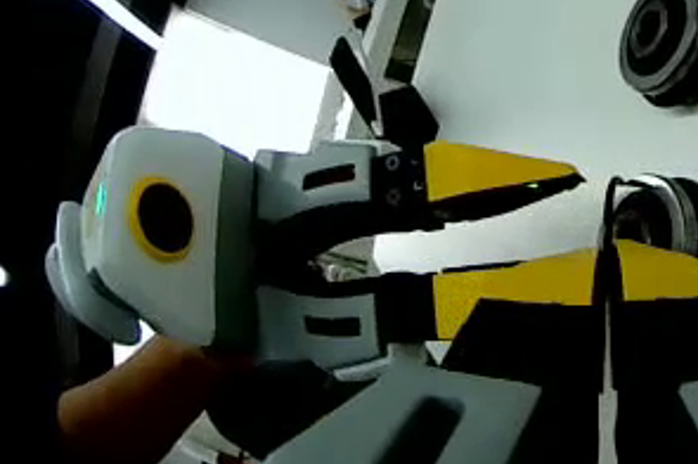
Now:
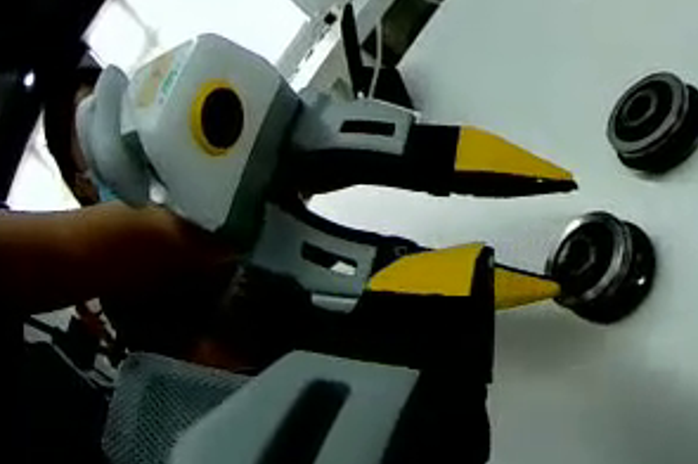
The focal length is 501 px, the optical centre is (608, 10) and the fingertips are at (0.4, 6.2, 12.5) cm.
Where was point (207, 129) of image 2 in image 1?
[152, 235]
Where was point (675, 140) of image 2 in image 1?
out of view
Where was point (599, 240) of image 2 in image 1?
[649, 213]
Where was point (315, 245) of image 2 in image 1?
[318, 315]
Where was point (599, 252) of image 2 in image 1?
[654, 228]
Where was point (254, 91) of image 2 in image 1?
[192, 175]
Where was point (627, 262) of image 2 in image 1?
[693, 232]
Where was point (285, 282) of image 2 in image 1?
[308, 366]
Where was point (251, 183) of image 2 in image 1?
[229, 276]
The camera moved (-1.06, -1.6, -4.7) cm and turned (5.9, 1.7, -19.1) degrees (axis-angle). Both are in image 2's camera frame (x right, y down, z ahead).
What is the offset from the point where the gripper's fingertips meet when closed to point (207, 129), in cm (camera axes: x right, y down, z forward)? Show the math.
Same point in image 1: (152, 235)
Lens distortion: too large to triangulate
Depth by eye ≈ 13.1 cm
Right of the camera ≈ -14.2 cm
Down from the camera ≈ 4.2 cm
Offset = (right, down, depth) - fingertips = (-14.2, 4.2, 13.1) - (0.4, 6.2, 12.5) = (-14.6, -2.0, 0.6) cm
If I closed now, would that point be between the fingertips? no
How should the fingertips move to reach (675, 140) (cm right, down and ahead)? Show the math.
Same point in image 1: out of view, so can't triangulate
Depth by eye ≈ 19.7 cm
Right of the camera ≈ 2.7 cm
Down from the camera ≈ 5.3 cm
Offset = (right, down, depth) - fingertips = (2.7, 5.3, 19.7) - (0.4, 6.2, 12.5) = (2.3, -0.9, 7.2) cm
If I closed now, would that point be between the fingertips? no
